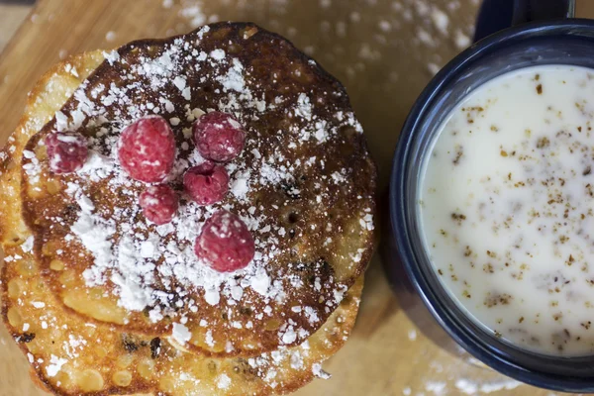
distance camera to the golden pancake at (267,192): 10 inches
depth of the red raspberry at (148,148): 9 inches
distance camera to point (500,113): 10 inches
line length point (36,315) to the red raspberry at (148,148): 3 inches
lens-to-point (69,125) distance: 10 inches
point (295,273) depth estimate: 10 inches
